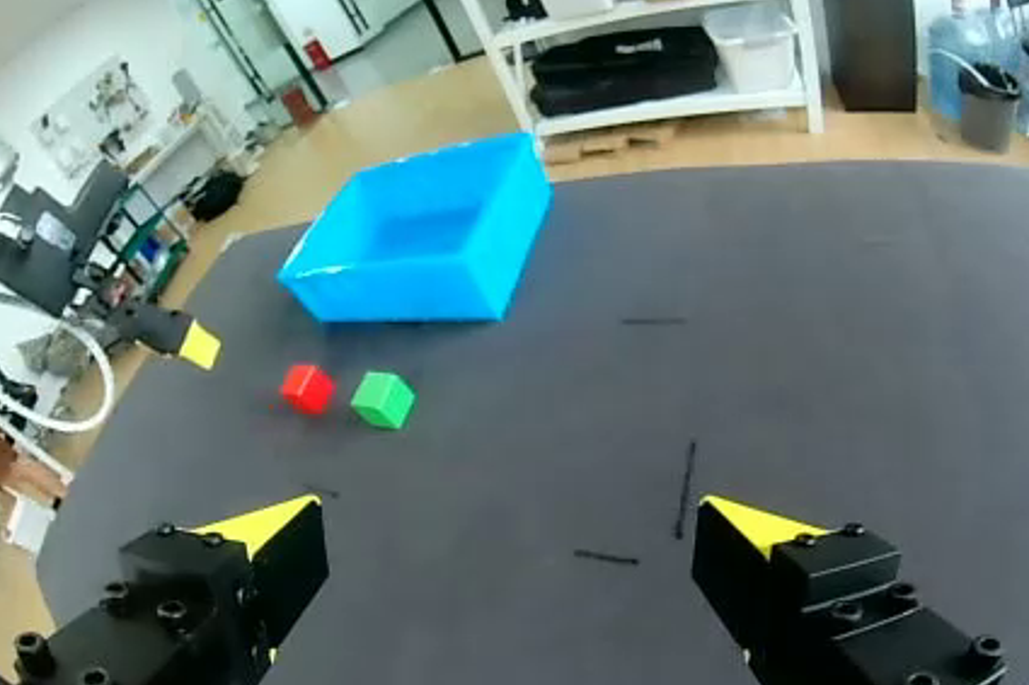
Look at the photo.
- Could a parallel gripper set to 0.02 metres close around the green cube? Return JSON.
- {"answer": false}
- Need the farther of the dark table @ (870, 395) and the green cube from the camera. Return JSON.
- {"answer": "green cube"}
